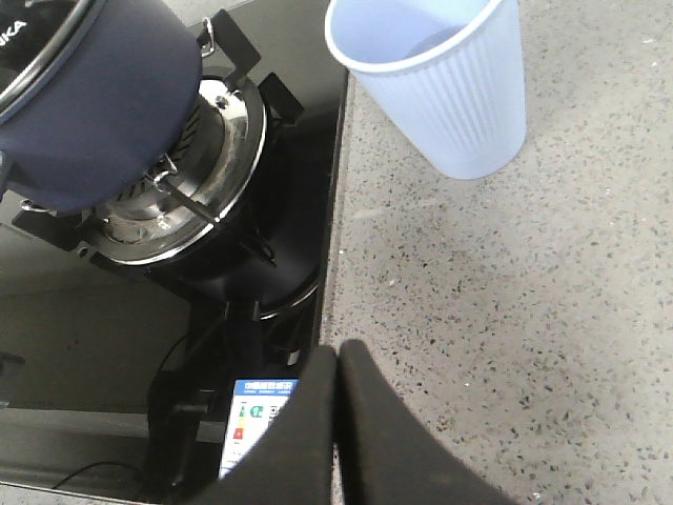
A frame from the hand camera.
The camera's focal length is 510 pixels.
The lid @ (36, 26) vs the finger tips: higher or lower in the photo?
Higher
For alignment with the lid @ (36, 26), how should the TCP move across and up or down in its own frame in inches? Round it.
left 6 / up 3
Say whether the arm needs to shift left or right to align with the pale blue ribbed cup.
right
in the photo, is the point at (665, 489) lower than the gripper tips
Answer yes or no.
Yes
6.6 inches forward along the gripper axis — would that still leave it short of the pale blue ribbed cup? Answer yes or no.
No
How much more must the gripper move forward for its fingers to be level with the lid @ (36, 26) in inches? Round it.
7
